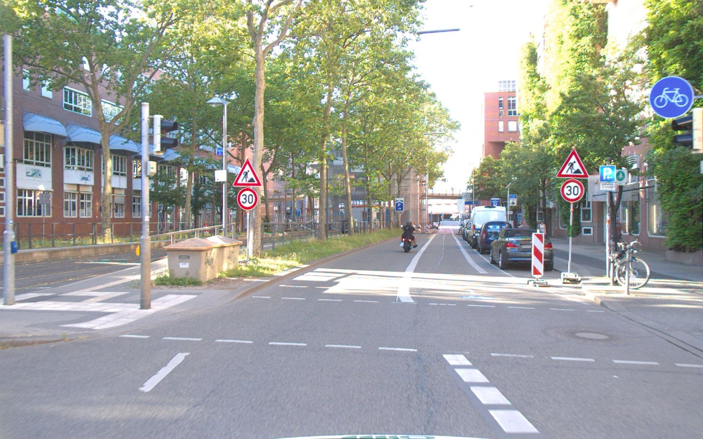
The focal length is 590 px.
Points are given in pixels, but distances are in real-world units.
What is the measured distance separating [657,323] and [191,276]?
9.21 metres

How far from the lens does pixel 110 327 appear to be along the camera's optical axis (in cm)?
838

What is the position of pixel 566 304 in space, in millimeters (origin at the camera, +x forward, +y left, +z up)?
(11565, -4100, -1644)

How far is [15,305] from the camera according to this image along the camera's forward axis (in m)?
10.1

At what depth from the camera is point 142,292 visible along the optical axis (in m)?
11.9

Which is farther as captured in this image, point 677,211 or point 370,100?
point 370,100

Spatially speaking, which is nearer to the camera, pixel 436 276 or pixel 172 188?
pixel 436 276

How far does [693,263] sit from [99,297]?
20076 millimetres

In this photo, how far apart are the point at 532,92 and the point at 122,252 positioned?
149 ft

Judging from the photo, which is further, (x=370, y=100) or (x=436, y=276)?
(x=370, y=100)

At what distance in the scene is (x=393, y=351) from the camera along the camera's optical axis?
23.2ft

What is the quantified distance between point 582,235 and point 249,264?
3104 cm

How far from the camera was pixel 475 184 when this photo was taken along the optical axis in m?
77.1

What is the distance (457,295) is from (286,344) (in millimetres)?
6140

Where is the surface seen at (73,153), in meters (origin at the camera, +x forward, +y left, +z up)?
(50.41, 24.21, 5.07)

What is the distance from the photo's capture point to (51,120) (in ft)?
158

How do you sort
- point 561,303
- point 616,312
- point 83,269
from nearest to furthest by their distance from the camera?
1. point 616,312
2. point 561,303
3. point 83,269

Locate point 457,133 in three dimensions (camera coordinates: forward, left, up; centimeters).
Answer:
(6741, -1140, 899)

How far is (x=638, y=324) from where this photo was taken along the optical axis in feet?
30.5

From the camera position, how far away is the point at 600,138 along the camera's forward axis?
2650 cm

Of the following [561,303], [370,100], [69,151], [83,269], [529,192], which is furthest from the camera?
[529,192]

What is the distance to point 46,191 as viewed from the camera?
4754cm

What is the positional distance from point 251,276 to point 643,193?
25633 millimetres
